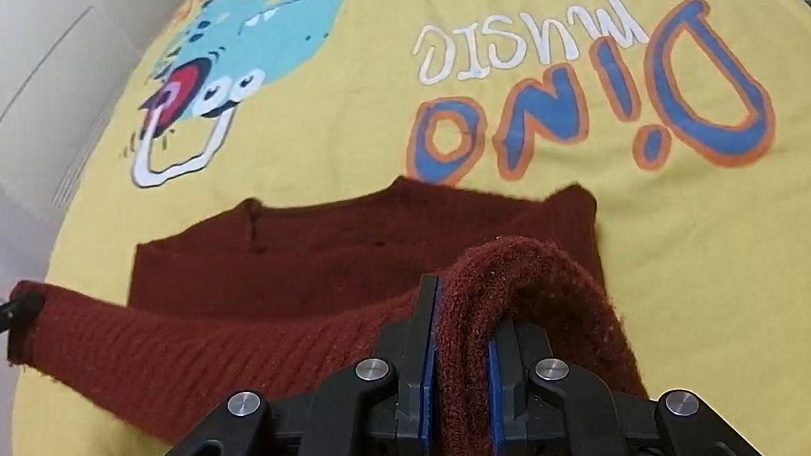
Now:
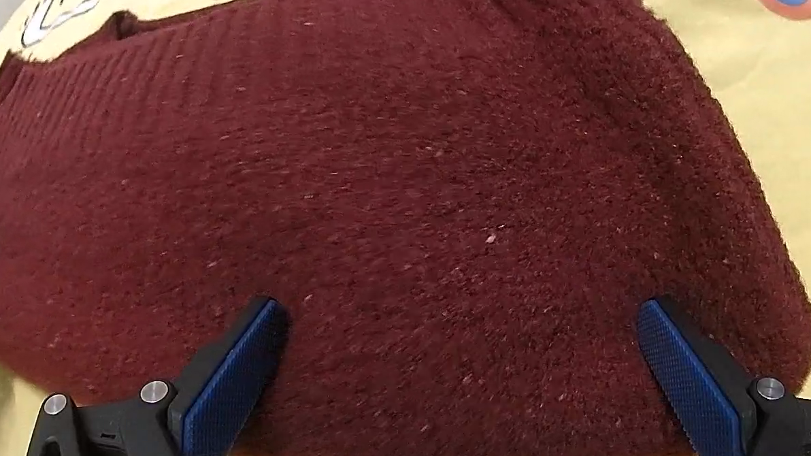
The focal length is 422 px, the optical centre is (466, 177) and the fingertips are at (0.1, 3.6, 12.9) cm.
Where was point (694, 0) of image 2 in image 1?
[650, 183]
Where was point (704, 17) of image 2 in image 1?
[657, 195]
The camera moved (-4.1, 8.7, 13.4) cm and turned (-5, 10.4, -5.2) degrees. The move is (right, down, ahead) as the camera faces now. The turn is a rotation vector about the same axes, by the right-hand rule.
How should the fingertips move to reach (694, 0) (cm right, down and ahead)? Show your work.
Match in image 1: (650, 183)
Lens distortion: too large to triangulate
Depth ≈ 19.9 cm
Right of the camera ≈ 13.0 cm
Down from the camera ≈ -10.1 cm
Offset = (right, down, depth) - fingertips = (13.0, -10.1, 19.9) - (0.1, 3.6, 12.9) = (12.9, -13.7, 7.0) cm
Between the fingers? no
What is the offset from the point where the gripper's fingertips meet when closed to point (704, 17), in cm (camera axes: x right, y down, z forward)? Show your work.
Match in image 1: (657, 195)
Lens distortion: too large to triangulate
Depth ≈ 19.4 cm
Right of the camera ≈ 13.2 cm
Down from the camera ≈ -8.9 cm
Offset = (right, down, depth) - fingertips = (13.2, -8.9, 19.4) - (0.1, 3.6, 12.9) = (13.1, -12.5, 6.5) cm
Between the fingers? no
